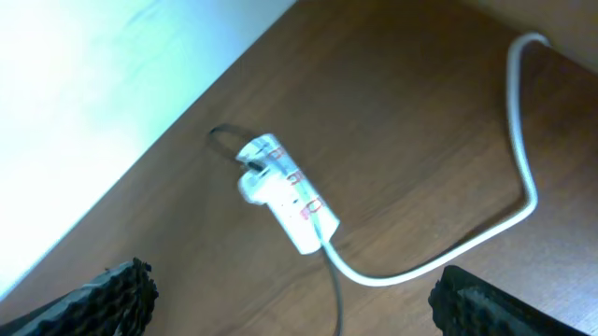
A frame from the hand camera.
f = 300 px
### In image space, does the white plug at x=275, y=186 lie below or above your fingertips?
In the picture, the white plug at x=275, y=186 is above the fingertips.

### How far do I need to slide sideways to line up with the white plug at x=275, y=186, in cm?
Relative to the jaws, the side-to-side position of the white plug at x=275, y=186 is 3.4 centimetres left.

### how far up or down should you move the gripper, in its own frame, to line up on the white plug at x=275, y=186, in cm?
The gripper's vertical error to the white plug at x=275, y=186, expressed in its own frame, is 14.5 centimetres down.

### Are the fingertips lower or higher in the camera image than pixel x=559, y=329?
The fingertips are higher in the camera image.

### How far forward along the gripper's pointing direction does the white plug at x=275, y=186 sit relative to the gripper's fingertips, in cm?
To be level with the white plug at x=275, y=186, the gripper must still advance 33.3 centimetres.

